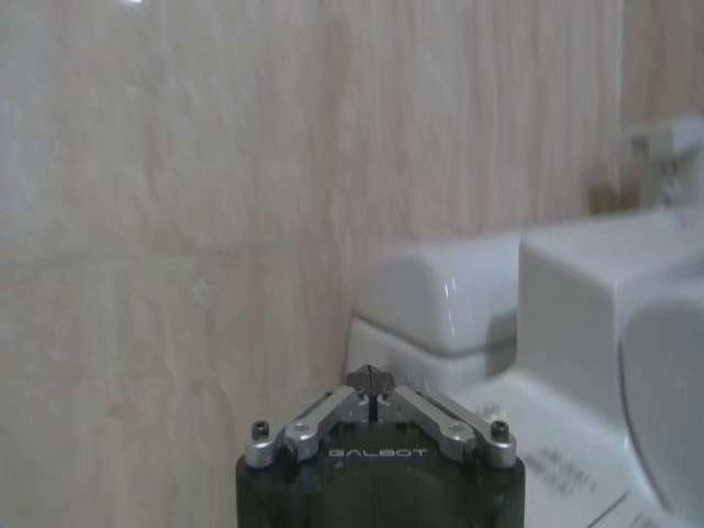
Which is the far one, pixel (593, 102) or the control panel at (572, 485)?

Pixel (593, 102).

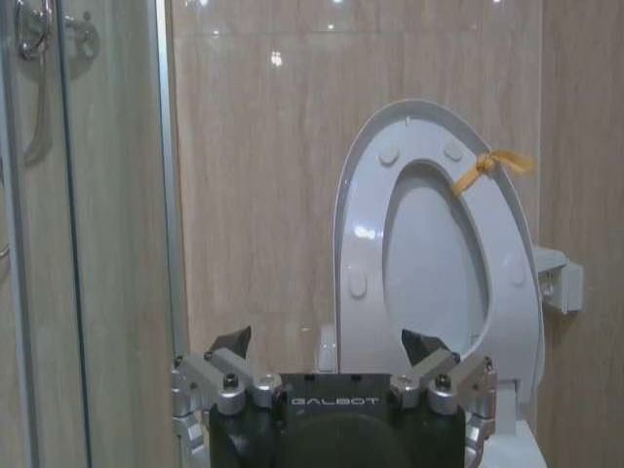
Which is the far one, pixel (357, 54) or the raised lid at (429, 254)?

Pixel (357, 54).

